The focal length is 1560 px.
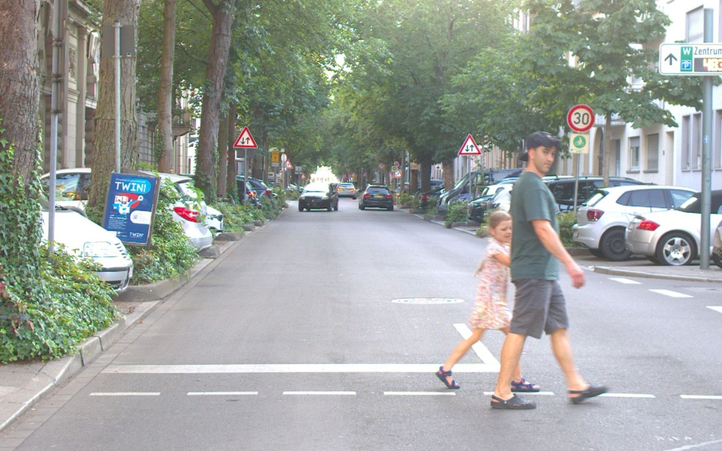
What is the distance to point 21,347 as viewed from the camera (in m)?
11.7

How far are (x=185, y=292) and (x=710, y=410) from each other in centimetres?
1054

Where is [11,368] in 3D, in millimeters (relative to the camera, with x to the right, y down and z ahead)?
(-2571, 1048, 11427)

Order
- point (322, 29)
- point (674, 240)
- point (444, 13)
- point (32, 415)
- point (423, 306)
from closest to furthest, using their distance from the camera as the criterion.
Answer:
point (32, 415) → point (423, 306) → point (674, 240) → point (322, 29) → point (444, 13)

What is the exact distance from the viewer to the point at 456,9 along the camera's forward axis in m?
65.2

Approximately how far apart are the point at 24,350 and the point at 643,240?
17.4 metres

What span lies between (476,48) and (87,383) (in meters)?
56.4

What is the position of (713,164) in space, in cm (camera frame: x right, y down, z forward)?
(1075, -185, 4772)

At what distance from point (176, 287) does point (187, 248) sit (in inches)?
64.6

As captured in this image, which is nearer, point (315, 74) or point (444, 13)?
point (315, 74)

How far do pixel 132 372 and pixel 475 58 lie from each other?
55356 mm

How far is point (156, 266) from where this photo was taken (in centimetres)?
1910

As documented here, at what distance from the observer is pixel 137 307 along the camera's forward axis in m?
17.4

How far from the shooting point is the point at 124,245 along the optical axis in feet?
54.2

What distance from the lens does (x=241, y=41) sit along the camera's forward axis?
38.1 m

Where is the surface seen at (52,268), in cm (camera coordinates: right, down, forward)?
(-264, 37, 1333)

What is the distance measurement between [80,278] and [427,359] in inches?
130

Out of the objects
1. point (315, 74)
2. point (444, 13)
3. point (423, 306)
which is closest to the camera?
point (423, 306)

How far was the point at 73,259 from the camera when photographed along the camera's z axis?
1450 centimetres

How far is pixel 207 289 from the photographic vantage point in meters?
20.5

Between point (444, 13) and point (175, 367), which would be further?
point (444, 13)

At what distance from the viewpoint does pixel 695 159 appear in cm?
4949

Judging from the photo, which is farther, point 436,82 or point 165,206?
point 436,82
